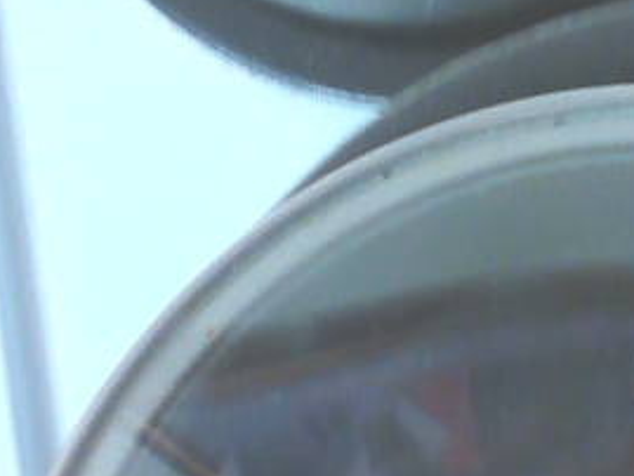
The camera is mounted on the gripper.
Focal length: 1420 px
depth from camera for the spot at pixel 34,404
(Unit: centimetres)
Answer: 32.9 centimetres or so.
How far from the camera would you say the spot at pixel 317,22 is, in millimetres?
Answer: 324 millimetres, roughly.
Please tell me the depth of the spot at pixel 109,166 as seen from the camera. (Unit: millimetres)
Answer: 337 millimetres.
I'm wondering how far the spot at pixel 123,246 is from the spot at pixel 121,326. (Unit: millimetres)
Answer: The distance is about 19 millimetres.
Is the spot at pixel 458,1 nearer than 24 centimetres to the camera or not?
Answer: nope
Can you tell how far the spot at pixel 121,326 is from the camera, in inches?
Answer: 13.0 inches from the camera.
